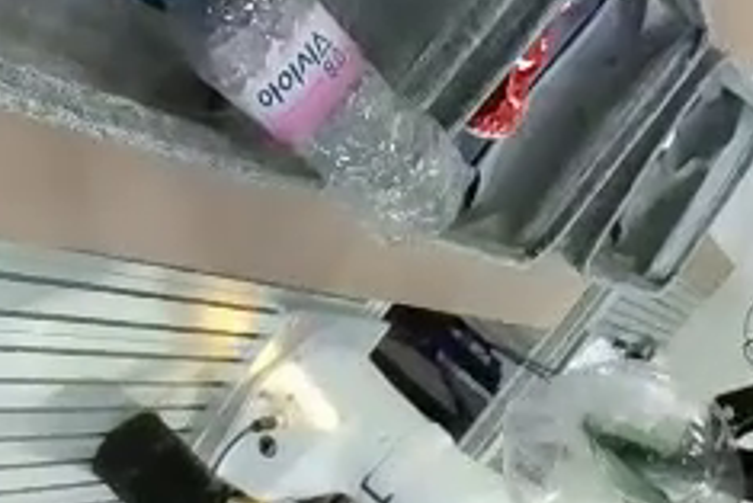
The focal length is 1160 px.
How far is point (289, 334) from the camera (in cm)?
114.1
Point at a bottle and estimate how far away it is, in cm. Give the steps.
Location: (261, 43)
Endpoints: (260, 124), (342, 29)
Span in the image = √((342 - 260)² + (124 - 29)²) = 125 px
Real span ≈ 4.8 cm
Distance = focal length × real span / span in the image = 1160 × 4.8 / 125 = 44.5 cm
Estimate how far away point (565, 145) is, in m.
0.824
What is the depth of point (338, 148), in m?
0.452
